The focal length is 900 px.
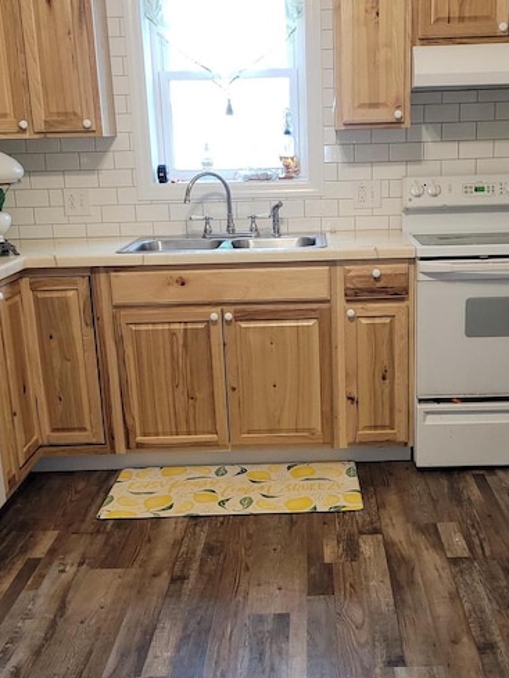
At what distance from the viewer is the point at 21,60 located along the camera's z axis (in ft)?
12.4

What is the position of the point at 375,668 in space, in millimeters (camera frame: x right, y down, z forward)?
(322, 882, 2343)

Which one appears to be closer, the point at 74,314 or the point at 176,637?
the point at 176,637

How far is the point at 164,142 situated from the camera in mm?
4250

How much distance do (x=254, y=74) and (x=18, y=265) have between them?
1.44 meters

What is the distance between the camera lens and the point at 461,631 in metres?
2.50

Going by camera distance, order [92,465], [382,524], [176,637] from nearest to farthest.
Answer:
[176,637] < [382,524] < [92,465]

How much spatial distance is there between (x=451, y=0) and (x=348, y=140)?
0.73 meters

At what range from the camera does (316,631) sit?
2556 mm

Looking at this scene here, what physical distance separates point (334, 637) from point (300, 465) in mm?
1380

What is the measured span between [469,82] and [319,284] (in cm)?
99

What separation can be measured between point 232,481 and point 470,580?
1220mm

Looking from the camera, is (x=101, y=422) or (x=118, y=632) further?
(x=101, y=422)

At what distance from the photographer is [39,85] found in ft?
12.5

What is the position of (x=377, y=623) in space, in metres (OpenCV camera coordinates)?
(0.36, 0.83, 2.57)

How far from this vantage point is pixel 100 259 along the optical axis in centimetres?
363

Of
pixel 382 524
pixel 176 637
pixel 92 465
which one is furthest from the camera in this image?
pixel 92 465

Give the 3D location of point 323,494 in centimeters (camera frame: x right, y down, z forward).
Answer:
(28, 62, 353)

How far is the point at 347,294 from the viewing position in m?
3.62

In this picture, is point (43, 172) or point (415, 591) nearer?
point (415, 591)

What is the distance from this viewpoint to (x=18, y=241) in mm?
4179

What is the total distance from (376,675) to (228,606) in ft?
1.92

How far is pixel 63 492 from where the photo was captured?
3.71 meters
